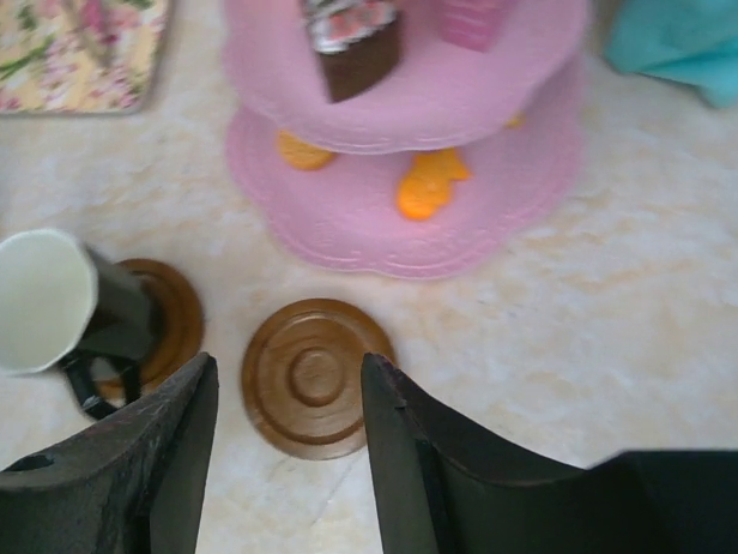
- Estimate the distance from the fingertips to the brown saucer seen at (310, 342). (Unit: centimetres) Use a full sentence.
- Measured from the fingertips, the brown saucer seen at (310, 342) is 21.3 cm away.
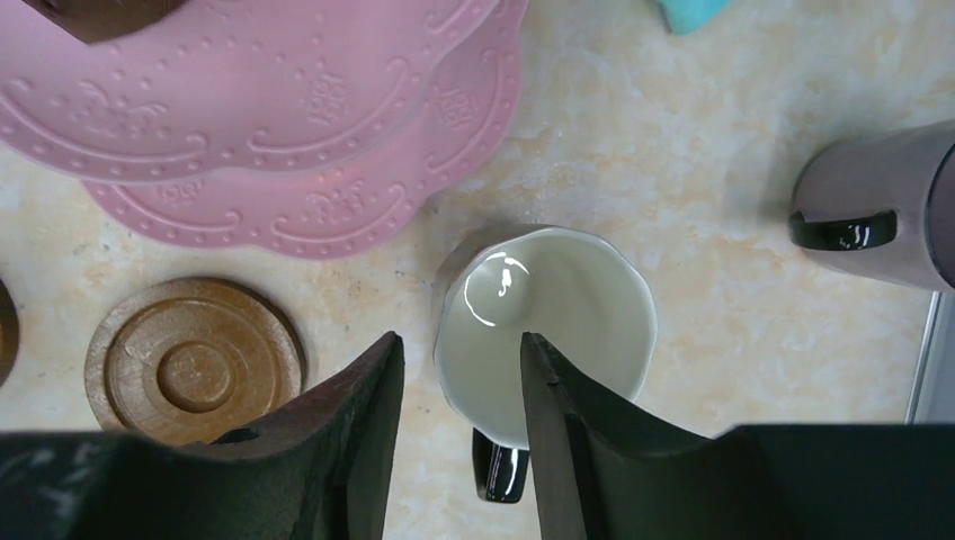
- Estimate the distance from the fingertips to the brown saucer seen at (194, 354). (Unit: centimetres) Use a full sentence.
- Measured from the fingertips, the brown saucer seen at (194, 354) is 18.9 cm away.
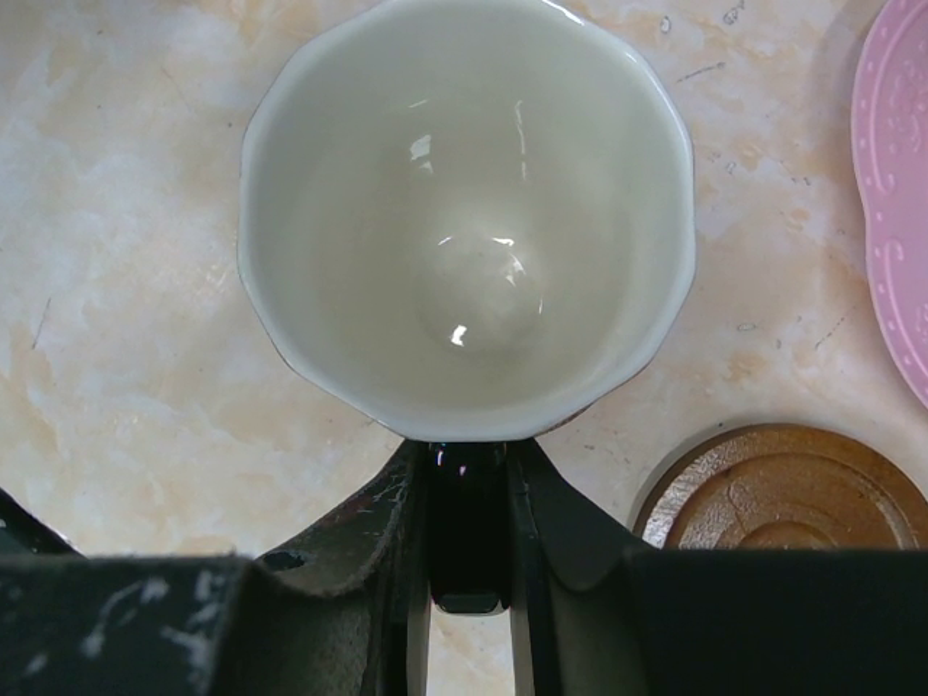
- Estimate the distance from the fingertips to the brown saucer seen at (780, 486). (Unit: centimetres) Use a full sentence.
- Measured from the fingertips, the brown saucer seen at (780, 486) is 12.8 cm away.
